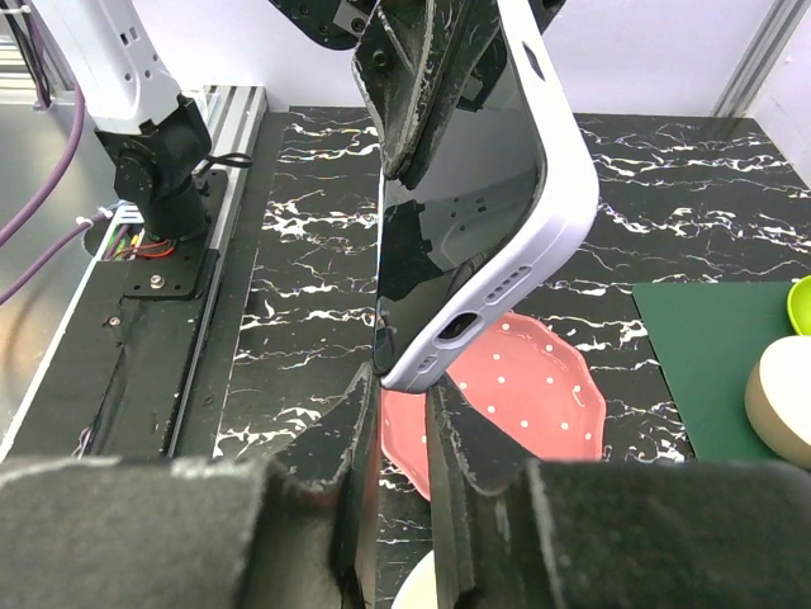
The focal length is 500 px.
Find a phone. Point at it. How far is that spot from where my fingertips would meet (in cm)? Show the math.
Where the fingertips would meet: at (404, 374), depth ≈ 14.9 cm
Phone: at (499, 209), depth ≈ 9.6 cm
Forward = object depth − fingertip depth = 9.6 − 14.9 = -5.3 cm
Right of the fingertips ≈ 1.9 cm
Down from the fingertips ≈ -3.9 cm
Total distance = √(forward² + right² + down²) = √((-5.3)² + 1.9² + (-3.9)²) = 6.8 cm
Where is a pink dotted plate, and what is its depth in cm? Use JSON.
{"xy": [520, 374], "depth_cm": 44.8}
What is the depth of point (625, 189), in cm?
63.2
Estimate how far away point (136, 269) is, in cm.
50.4
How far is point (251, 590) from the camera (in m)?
0.037
